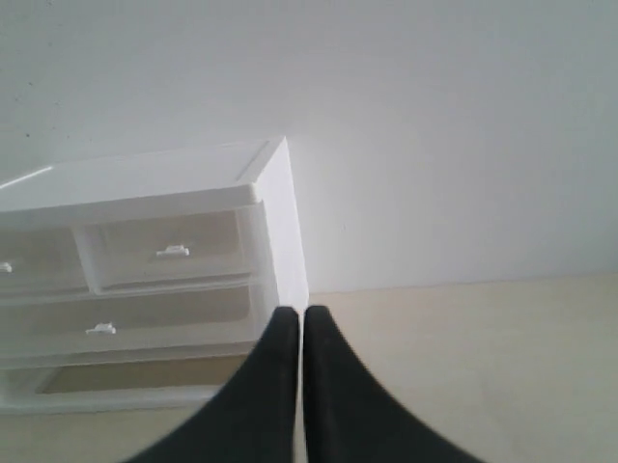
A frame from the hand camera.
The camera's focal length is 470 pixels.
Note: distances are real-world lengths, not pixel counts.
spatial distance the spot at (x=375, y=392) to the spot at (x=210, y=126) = 597 mm.
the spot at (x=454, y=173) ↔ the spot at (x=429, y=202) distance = 51 mm.
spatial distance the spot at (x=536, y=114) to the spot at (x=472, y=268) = 231 mm.
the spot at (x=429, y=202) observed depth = 657 mm.
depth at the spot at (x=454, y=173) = 640 mm.
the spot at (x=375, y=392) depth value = 79 mm.
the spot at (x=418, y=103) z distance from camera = 608 mm.
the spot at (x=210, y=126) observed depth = 641 mm.
